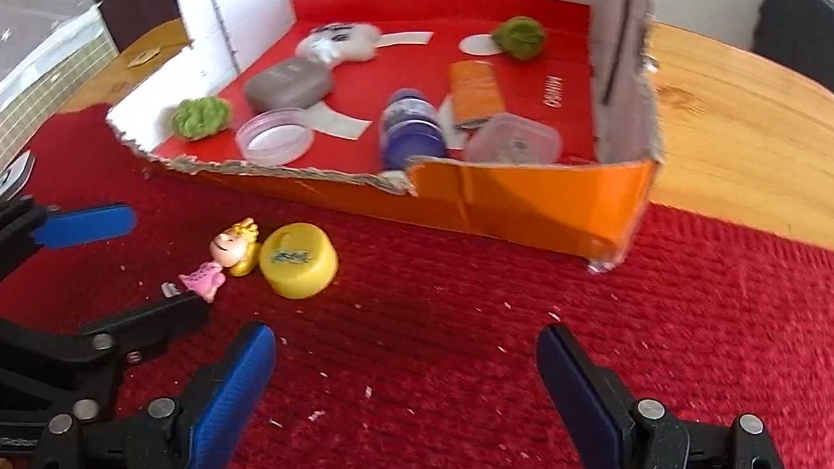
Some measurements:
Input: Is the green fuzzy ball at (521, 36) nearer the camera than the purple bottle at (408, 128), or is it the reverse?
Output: The purple bottle.
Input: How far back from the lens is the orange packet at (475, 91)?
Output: 19.9 centimeters.
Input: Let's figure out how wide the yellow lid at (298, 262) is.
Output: 2.9 centimeters.
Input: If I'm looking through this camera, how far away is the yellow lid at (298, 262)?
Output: 14.5 centimeters.
